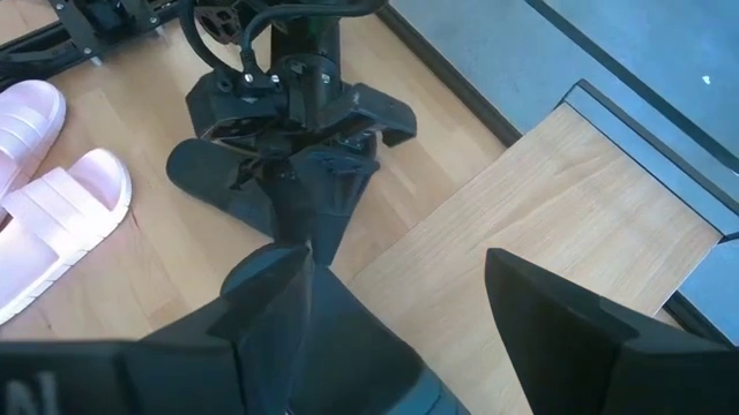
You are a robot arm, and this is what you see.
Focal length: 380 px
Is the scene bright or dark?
Bright

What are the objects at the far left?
They are a pair of pale pink slide sandals.

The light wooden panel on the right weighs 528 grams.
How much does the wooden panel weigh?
The wooden panel weighs 528 grams.

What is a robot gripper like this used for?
It is used for grasping and holding objects.

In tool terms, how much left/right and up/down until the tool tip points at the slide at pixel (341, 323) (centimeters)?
Translate 3.3 cm to the left and 12.5 cm down.

